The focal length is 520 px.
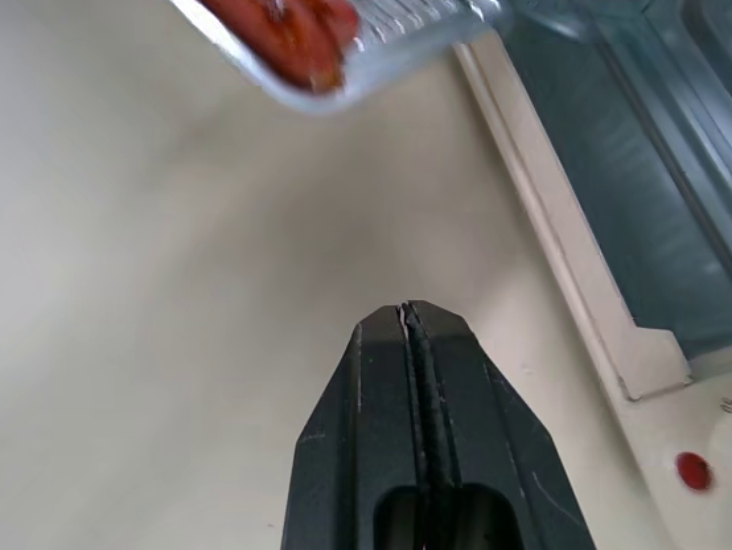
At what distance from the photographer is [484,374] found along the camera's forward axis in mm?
71

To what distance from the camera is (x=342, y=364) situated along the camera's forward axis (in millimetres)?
75

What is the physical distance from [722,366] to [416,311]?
0.499ft

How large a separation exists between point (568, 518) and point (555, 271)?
0.564 feet

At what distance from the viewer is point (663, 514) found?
20.2 centimetres

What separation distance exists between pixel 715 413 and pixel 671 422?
0.018 m

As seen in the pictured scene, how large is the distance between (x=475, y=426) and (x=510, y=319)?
186 millimetres

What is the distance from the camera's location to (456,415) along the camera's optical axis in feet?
0.212

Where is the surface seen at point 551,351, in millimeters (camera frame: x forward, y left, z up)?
(239, -87, -35)

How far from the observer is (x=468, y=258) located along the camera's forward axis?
25.0 cm

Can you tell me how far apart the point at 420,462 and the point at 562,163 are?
7.21 inches

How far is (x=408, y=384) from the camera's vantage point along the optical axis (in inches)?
2.75

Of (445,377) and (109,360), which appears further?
(109,360)

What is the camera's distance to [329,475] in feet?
0.196

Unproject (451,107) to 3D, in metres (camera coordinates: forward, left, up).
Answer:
(0.292, -0.048, 0.094)

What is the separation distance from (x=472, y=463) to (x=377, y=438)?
0.45 inches

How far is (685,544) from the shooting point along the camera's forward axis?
19.7cm

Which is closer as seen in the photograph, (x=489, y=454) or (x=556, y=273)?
(x=489, y=454)

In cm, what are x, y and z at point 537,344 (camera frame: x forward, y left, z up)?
(23.9, -8.0, -3.2)

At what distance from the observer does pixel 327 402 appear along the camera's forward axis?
6.9cm
